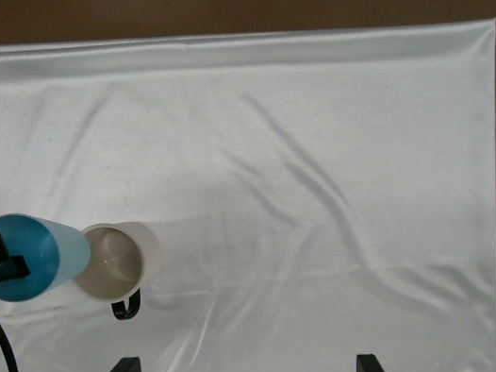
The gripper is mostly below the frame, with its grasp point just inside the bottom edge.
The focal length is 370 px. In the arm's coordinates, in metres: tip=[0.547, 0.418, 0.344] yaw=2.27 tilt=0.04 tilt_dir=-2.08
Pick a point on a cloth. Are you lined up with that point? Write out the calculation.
Cloth: at (308, 172)
Where the gripper would land: (268, 250)
Gap right in the picture: about 0.057 m
Gap up in the picture: about 0.107 m
Picture right, in the arm's axes = (cos(yaw), sin(yaw)) = (cos(2.27), sin(2.27)) = (-0.644, 0.765)
Picture up, in the arm's axes = (-sin(yaw), cos(yaw)) = (-0.765, -0.644)
Move = gap right * picture right + gap up * picture up = 0.057 * (-0.644, 0.765) + 0.107 * (-0.765, -0.644) = (-0.119, -0.025) m
Target = tip + move = (0.547, 0.418) + (-0.119, -0.025) = (0.428, 0.393) m
Length of the move = sqrt((-0.119)^2 + (-0.025)^2) = 0.122 m
Lined up (within 0.02 m)? 0.122 >= 0.02, so no
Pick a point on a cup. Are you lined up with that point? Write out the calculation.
Cup: at (56, 250)
Where the gripper would land: (268, 250)
Gap right in the picture: about -0.162 m
Gap up in the picture: about 0.033 m
Picture right, in the arm's axes = (cos(yaw), sin(yaw)) = (cos(2.27), sin(2.27)) = (-0.644, 0.765)
Picture up, in the arm's axes = (-sin(yaw), cos(yaw)) = (-0.765, -0.644)
Move = gap right * picture right + gap up * picture up = -0.162 * (-0.644, 0.765) + 0.033 * (-0.765, -0.644) = (0.079, -0.145) m
Target = tip + move = (0.547, 0.418) + (0.079, -0.145) = (0.626, 0.273) m
Length of the move = sqrt(0.079^2 + (-0.145)^2) = 0.165 m
Lined up (within 0.02 m)? 0.165 >= 0.02, so no
